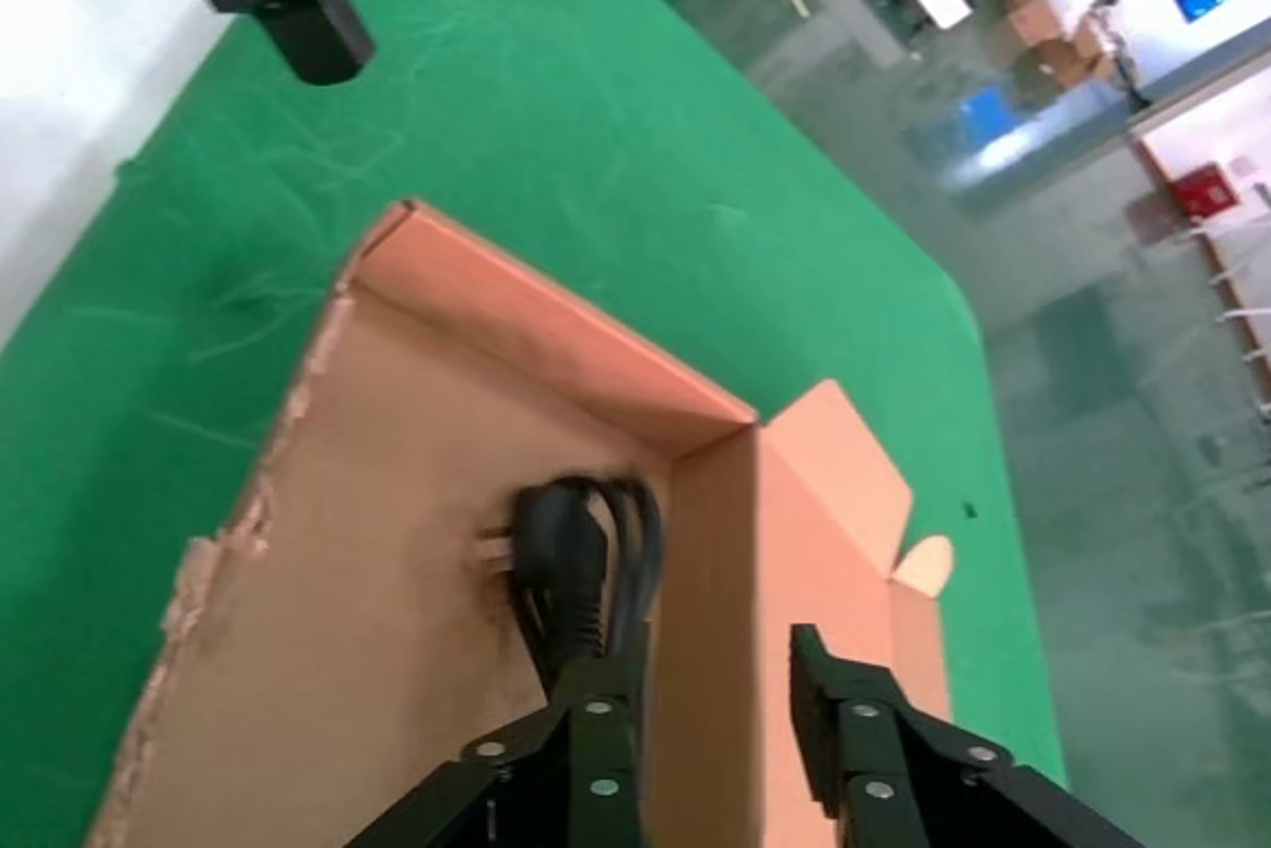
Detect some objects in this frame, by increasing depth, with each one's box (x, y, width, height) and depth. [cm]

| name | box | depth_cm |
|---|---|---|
| black power cable | [507, 476, 156, 218] | 30.0 |
| cardboard box | [1031, 18, 84, 72] | 554.6 |
| red box | [1172, 163, 68, 57] | 593.6 |

